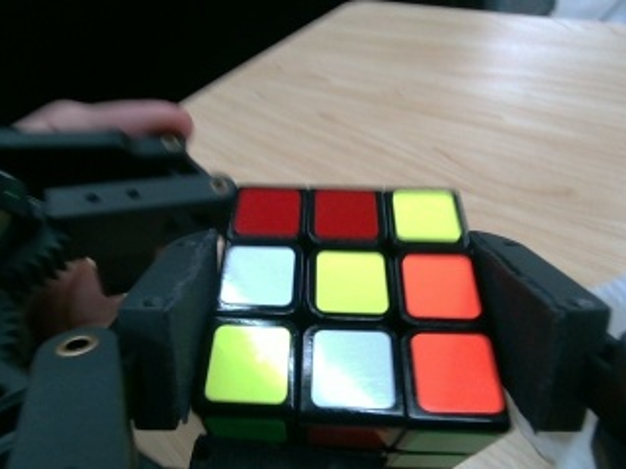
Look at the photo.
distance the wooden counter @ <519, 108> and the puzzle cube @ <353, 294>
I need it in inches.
12.5 in

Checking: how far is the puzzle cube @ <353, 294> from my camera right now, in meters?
0.085 m

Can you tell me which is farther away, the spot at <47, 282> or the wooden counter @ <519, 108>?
the wooden counter @ <519, 108>

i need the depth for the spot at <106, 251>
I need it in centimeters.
11.8 cm

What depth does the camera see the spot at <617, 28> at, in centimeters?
39.5 cm

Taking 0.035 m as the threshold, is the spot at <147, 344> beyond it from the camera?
yes

